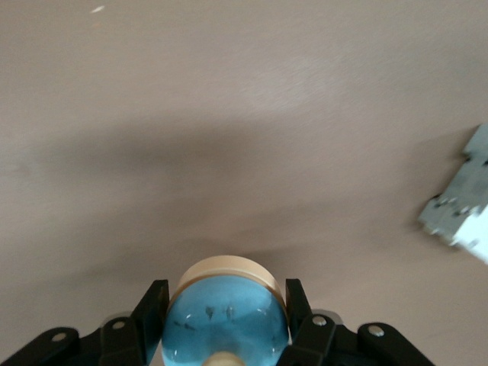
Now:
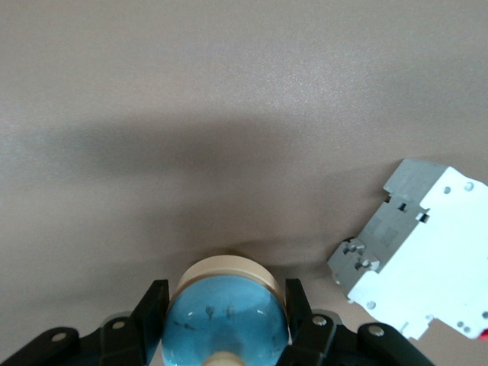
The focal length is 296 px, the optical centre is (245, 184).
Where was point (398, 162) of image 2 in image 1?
[474, 129]
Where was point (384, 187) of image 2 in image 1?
[463, 150]
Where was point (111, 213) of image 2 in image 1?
[237, 192]
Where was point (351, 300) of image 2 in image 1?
[453, 242]
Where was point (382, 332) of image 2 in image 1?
on the gripper
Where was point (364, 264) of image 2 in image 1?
[462, 211]
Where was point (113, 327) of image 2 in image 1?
on the gripper
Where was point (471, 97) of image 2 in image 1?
out of view
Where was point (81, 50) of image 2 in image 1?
[212, 55]
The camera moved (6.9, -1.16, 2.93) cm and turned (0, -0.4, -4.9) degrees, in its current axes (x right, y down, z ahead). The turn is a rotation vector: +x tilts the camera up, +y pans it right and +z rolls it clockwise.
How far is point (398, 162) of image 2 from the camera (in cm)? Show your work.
Same point in image 1: (474, 129)
Lens distortion: small
With the camera's turn undone = (474, 129) rotated by (0, 0.4, 4.9) degrees = (481, 149)
Parallax in x = 481 − 398 = 83 px
Pixels from centre = 481 − 245 = 236 px
Depth = (focal length × move right − pixels from centre × move ahead) ÷ parallax = (296 × 6.9 − 236 × 2.93) ÷ 83 = (2042.4 − 691.48) ÷ 83 = 1350.92 ÷ 83 = 16.3 cm
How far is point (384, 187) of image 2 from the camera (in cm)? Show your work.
Same point in image 1: (463, 150)
Lens distortion: small
With the camera's turn undone = (463, 150) rotated by (0, 0.4, 4.9) degrees = (468, 169)
Parallax in x = 468 − 384 = 84 px
Pixels from centre = 468 − 245 = 223 px
Depth = (focal length × move right − pixels from centre × move ahead) ÷ parallax = (296 × 6.9 − 223 × 2.93) ÷ 84 = (2042.4 − 653.39) ÷ 84 = 1389.01 ÷ 84 = 16.5 cm
